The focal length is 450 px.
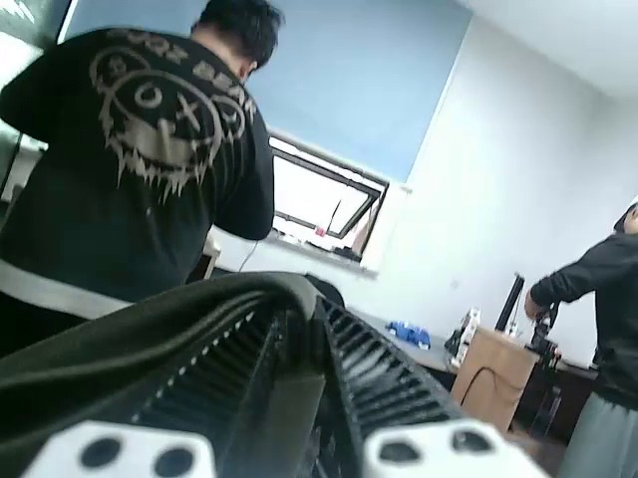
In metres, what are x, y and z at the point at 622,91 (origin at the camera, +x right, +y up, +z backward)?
(2.187, 1.109, -3.358)

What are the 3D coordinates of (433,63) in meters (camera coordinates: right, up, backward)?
(0.690, 1.175, -3.004)

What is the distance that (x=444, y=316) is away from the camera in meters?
3.271

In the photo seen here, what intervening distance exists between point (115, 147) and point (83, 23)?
2060 millimetres

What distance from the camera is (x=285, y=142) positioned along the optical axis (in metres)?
2.797

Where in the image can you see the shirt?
(129, 338)

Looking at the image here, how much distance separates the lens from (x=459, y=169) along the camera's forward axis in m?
3.171

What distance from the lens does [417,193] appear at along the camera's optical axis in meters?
3.102

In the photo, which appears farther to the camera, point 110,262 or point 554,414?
point 554,414

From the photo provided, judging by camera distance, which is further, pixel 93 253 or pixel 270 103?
pixel 270 103

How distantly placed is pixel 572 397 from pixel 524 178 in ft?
5.566

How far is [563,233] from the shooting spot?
3478mm

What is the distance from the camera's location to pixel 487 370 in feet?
6.179

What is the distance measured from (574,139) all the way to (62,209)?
3.597 meters

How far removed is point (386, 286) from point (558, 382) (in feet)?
4.080

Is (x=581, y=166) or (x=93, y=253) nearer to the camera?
(x=93, y=253)

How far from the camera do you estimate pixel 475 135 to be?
125.02 inches

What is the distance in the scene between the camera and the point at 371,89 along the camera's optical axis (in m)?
2.907
